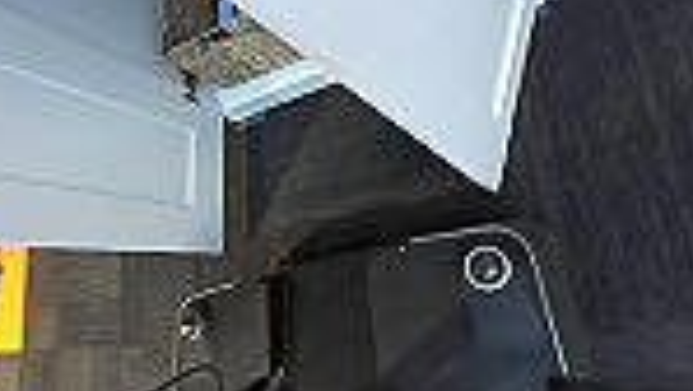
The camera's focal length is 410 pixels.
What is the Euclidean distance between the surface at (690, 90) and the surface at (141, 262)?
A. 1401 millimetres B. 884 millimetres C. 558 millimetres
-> A
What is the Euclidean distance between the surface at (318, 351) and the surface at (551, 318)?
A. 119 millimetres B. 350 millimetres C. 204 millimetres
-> B
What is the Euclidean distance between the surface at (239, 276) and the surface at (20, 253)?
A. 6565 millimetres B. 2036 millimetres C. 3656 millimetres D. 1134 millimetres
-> D
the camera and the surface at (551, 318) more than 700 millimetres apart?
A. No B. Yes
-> A
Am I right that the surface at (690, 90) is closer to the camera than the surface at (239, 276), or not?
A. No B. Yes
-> B
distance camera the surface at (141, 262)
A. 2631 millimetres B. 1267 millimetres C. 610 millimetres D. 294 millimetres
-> B
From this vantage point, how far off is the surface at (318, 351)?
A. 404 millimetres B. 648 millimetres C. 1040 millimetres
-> B
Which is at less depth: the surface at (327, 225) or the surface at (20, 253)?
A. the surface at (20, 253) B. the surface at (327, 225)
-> B
